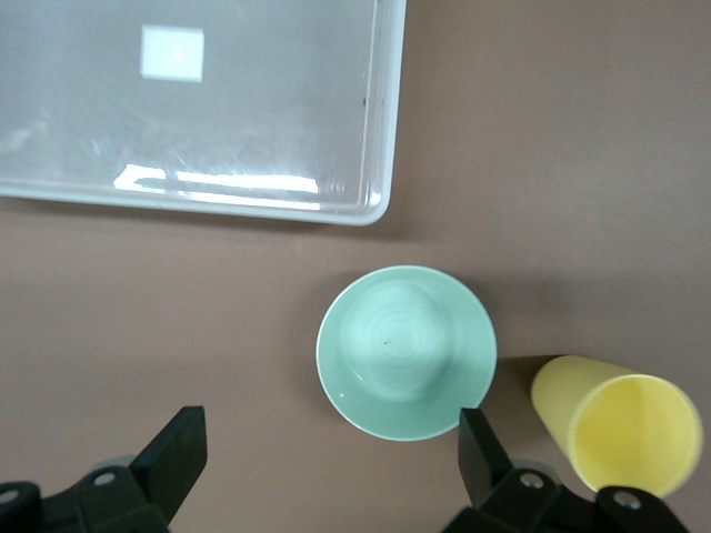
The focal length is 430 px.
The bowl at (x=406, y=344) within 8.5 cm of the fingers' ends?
nope

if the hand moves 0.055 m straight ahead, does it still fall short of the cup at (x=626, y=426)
yep

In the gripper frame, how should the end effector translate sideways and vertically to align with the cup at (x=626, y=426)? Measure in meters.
right 0.20 m, then down 0.06 m

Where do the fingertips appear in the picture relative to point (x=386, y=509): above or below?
above

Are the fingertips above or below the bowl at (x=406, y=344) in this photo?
below

